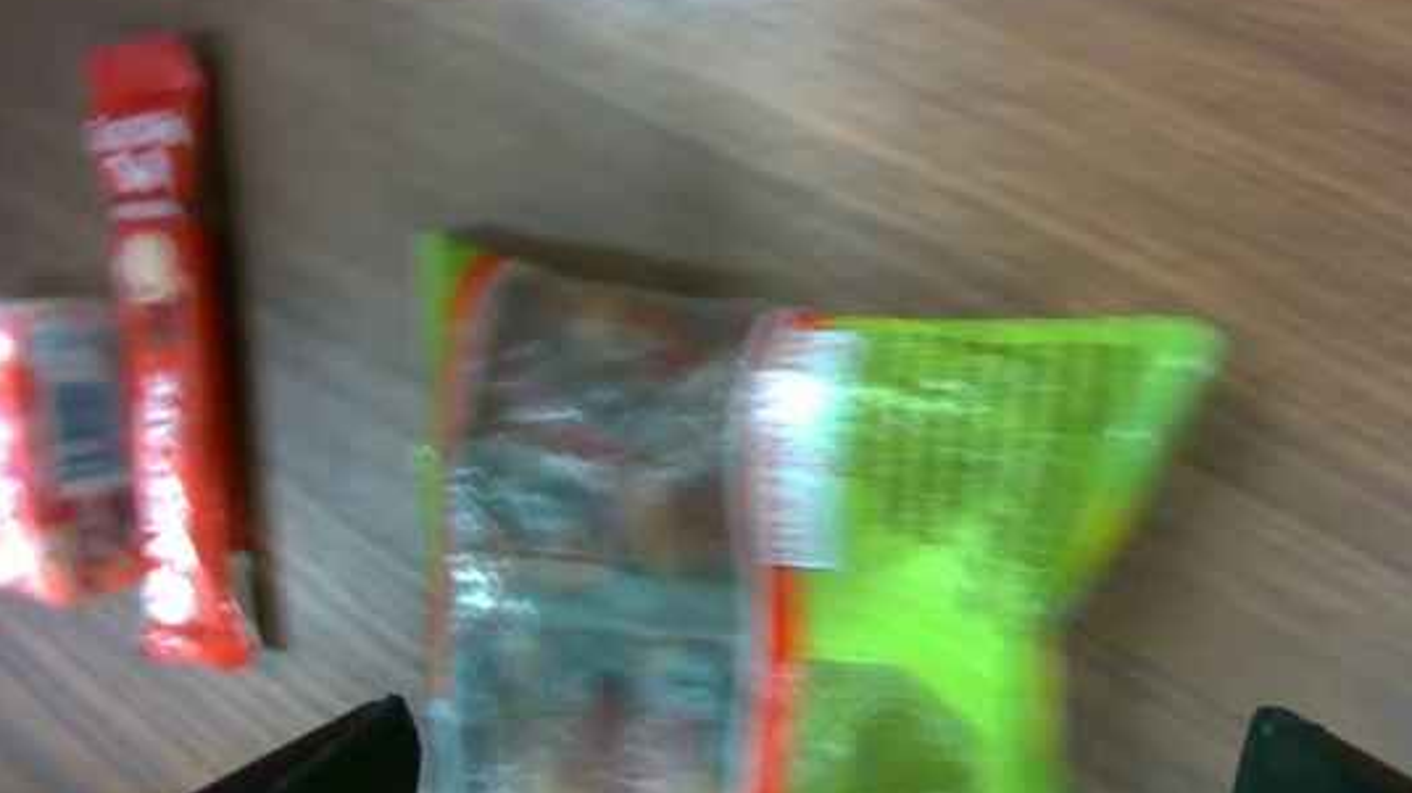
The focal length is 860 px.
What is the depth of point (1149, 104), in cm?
15.4
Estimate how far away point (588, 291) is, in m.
0.18
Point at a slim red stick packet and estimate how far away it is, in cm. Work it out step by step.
Location: (146, 88)
Edges: (139, 40), (200, 662)
Apparent span = √((200 - 139)² + (662 - 40)²) = 625 px
Real span ≈ 15.5 cm
Depth = focal length × real span / apparent span = 860 × 15.5 / 625 = 21.3 cm
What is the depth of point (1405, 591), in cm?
15.3
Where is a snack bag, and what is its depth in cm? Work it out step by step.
Location: (64, 538)
Edges: (67, 301), (67, 601)
Apparent span = 601 - 301 = 300 px
Real span ≈ 7.5 cm
Depth = focal length × real span / apparent span = 860 × 7.5 / 300 = 21.5 cm
